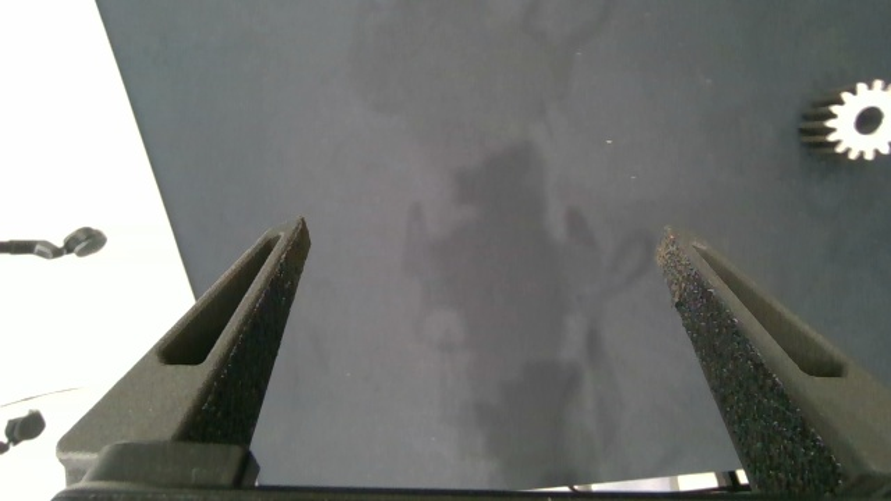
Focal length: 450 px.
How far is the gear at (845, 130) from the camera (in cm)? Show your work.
Actual span: about 3.6 cm
Opposite edges: (845, 91), (845, 155)
Span in the image = 155 - 91 = 64 px
Distance = focal length * actual span / span in the image = 450 * 3.6 / 64 = 25.3 cm
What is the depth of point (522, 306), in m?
0.32
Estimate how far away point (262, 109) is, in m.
0.31
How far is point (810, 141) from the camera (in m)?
0.27
